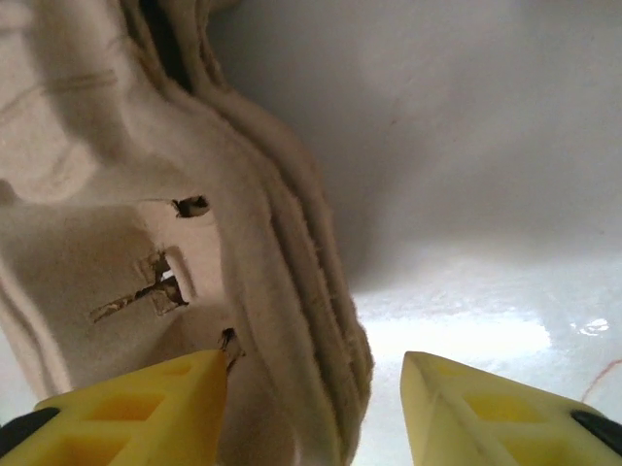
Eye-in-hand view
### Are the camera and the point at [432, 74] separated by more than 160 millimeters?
No

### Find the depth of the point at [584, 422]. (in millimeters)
The depth is 61 millimeters.

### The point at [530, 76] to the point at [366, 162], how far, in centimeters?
Close to 5 centimeters.

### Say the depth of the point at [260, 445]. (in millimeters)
I'd say 91 millimeters.

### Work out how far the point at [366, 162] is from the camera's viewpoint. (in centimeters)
The point at [366, 162] sits about 12 centimeters away.

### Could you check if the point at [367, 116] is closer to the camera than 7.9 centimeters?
No

